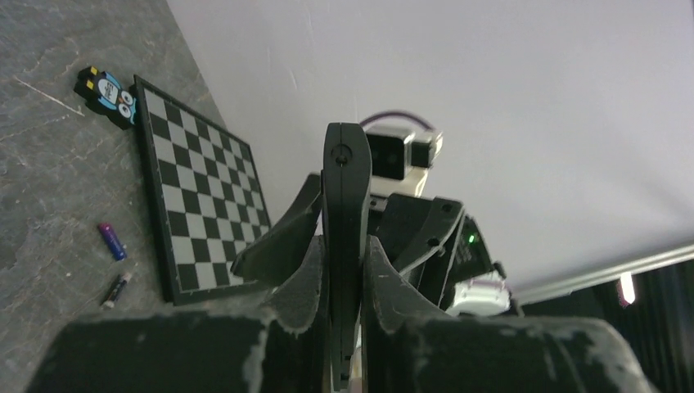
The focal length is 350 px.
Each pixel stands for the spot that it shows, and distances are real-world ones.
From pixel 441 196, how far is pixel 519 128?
0.21 metres

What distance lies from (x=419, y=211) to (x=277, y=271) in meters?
0.12

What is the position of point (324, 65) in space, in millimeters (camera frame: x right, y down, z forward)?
(-59, -273, 733)

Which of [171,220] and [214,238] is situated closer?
[171,220]

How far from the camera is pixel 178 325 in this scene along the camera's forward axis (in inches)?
1.38

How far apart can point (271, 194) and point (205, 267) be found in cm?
34.3

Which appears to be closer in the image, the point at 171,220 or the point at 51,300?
the point at 51,300

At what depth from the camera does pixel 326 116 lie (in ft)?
2.50

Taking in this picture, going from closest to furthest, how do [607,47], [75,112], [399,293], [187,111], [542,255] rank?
[399,293] → [75,112] → [187,111] → [607,47] → [542,255]

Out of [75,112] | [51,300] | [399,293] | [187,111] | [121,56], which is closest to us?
[399,293]

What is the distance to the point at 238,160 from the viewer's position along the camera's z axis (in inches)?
27.24

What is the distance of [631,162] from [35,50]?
39.59 inches

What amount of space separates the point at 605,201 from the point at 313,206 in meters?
0.77

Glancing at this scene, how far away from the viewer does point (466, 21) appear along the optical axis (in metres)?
0.69

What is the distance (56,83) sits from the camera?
381mm

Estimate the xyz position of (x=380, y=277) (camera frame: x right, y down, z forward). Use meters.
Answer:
(0.008, 0.022, 0.097)

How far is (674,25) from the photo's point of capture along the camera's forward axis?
669mm

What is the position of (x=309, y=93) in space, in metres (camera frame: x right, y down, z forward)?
(-0.091, -0.220, 0.750)

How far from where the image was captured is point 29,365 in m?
0.27

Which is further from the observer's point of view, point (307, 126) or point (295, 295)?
point (307, 126)

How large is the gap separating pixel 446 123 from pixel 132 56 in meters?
0.58

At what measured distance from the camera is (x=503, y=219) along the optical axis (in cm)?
80.6

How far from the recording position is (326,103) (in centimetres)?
75.3
